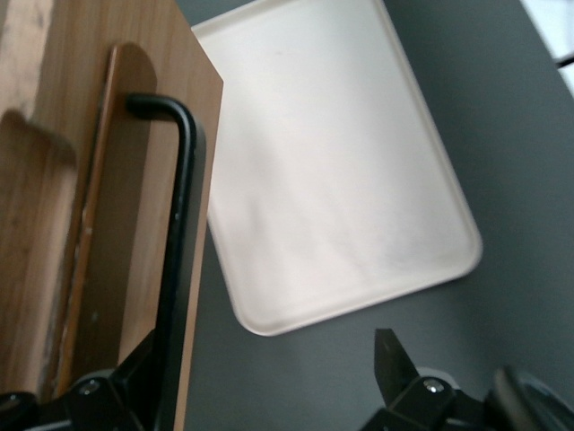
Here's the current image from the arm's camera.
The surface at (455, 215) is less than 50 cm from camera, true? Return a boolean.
true
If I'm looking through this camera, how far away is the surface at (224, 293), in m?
Depth: 0.405 m.
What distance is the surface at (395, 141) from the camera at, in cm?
Estimated at 39.7 cm.
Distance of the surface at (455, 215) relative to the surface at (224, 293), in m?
I'd say 0.275 m.
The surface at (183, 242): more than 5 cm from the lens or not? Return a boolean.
true
